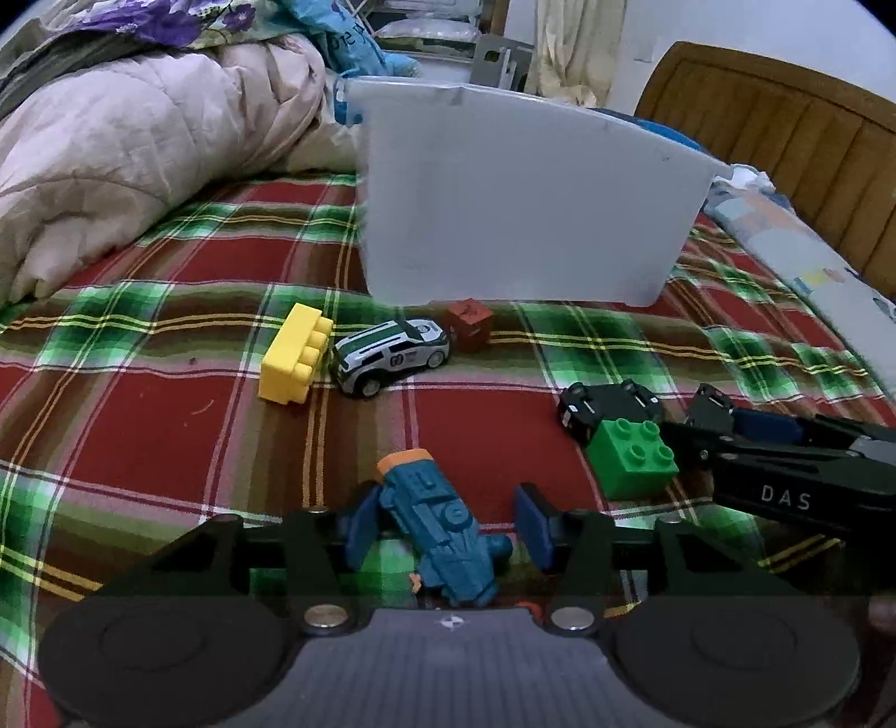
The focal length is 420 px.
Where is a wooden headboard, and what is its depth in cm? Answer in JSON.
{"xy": [726, 99], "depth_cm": 84.3}
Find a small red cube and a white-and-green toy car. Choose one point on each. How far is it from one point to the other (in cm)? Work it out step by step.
Small red cube: at (468, 322), depth ≈ 22.3 cm
White-and-green toy car: at (368, 360), depth ≈ 19.4 cm
Difference in the image plane ≈ 5.4 cm
Depth difference = 22.3 − 19.4 = 2.9 cm
Straight-line distance = √(difference in the image plane² + depth difference²) = √(5.4² + 2.9²) = 6.1 cm
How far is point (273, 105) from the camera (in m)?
0.36
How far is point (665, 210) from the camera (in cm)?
24.7
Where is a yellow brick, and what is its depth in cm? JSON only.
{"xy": [297, 352], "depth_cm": 18.2}
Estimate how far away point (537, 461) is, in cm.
18.2
